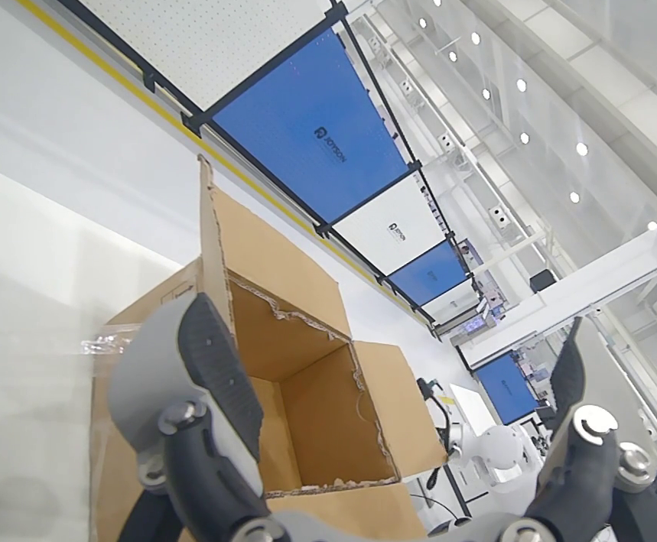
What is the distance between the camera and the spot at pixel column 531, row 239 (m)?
About 6.63 m

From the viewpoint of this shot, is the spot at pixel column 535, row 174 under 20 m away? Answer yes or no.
Yes

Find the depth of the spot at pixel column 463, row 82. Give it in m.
About 7.54 m

